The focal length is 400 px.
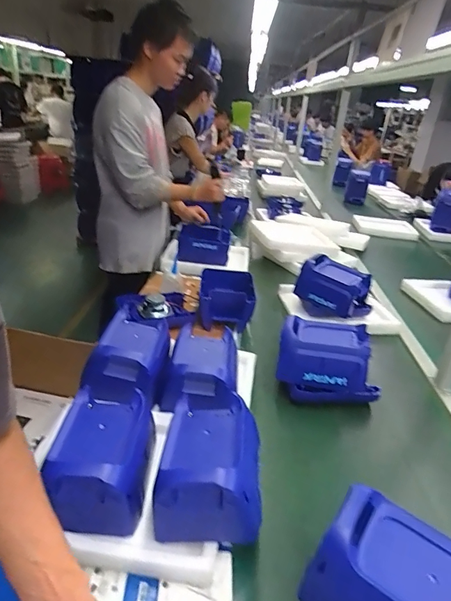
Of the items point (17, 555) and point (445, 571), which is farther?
point (445, 571)

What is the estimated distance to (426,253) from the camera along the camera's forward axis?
2.126 meters

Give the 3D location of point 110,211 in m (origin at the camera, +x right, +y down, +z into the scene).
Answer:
(-0.460, -0.357, 1.591)

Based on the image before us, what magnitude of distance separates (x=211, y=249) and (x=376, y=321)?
27.44 inches

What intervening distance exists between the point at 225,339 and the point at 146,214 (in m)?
0.805

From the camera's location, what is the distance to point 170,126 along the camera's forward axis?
2.551m

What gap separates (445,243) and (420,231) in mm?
161

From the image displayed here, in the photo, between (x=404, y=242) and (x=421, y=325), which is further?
(x=404, y=242)

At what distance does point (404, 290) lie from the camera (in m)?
1.709

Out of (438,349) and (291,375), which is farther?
(438,349)

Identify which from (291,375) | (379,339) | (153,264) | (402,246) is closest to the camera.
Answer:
(291,375)

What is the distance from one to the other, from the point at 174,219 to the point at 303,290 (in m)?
1.058

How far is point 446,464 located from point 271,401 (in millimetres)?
411

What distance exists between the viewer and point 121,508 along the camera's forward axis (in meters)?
0.601

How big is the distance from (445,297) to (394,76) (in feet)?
3.012

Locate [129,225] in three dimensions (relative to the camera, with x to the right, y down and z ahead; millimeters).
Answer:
(-383, -302, 1593)

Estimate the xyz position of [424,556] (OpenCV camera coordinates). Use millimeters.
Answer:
(262, 338, 525)

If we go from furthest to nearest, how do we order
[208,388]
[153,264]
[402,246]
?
[402,246] → [153,264] → [208,388]

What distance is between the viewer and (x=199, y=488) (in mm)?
571

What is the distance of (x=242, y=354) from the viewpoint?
3.523 feet

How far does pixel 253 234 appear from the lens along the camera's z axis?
1.928 meters

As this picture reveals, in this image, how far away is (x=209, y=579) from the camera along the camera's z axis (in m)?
0.584

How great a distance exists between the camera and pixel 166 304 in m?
1.235
